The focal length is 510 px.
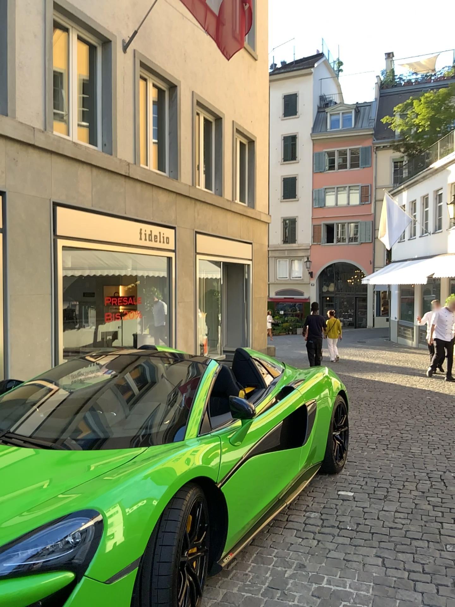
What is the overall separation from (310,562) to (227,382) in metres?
1.09

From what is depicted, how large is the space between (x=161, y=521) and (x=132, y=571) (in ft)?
0.72

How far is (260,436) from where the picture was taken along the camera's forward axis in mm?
3021

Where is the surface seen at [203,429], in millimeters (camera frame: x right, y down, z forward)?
(-120, 696, 2658)

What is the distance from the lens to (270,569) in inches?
108

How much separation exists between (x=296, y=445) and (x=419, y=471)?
61.4 inches

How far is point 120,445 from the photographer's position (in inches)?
92.4

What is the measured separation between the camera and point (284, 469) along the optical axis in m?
3.29

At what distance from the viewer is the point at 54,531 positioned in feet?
5.88

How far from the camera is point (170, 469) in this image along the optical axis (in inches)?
84.4

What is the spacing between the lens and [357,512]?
3518 millimetres

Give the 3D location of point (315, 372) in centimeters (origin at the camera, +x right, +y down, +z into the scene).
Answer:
(75, 64, 427)

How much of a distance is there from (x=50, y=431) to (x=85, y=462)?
409 millimetres

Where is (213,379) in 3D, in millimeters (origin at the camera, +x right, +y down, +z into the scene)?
(-76, 472, 2889)

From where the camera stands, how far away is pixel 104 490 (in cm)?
196

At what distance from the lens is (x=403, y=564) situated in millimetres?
2775
